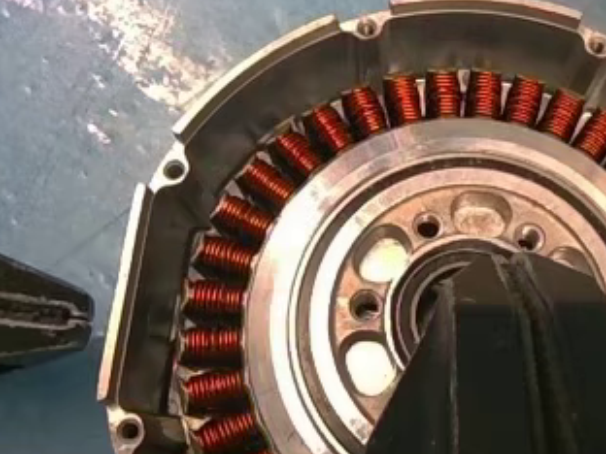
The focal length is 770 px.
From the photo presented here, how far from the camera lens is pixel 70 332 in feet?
0.41

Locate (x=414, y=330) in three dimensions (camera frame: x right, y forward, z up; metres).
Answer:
(0.016, 0.106, -0.014)

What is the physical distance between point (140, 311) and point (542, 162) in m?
0.06

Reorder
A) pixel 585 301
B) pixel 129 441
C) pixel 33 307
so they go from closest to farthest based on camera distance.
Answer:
pixel 585 301, pixel 129 441, pixel 33 307

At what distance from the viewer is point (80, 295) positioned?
129 millimetres

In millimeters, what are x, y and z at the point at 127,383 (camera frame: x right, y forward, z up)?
(-22, 105, -20)

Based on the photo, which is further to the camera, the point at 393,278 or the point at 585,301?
the point at 393,278

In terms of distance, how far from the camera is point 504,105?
117mm

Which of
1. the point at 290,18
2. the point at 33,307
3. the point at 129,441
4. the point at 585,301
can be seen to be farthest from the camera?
the point at 290,18

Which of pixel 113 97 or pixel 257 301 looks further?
pixel 113 97

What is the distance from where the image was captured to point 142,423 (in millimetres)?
103

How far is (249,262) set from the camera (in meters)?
0.11

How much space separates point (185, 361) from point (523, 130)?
59 mm

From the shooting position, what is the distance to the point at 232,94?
113 millimetres

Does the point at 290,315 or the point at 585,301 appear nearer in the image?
the point at 585,301

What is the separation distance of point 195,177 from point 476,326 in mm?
53

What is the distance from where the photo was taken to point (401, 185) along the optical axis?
111mm

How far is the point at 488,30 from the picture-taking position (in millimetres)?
116

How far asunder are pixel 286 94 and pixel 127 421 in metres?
0.05

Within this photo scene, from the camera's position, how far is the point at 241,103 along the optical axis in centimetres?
11.4

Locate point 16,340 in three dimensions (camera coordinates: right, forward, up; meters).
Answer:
(-0.042, 0.122, -0.017)

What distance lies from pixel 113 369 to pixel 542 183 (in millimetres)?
65

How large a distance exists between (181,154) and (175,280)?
0.058 feet
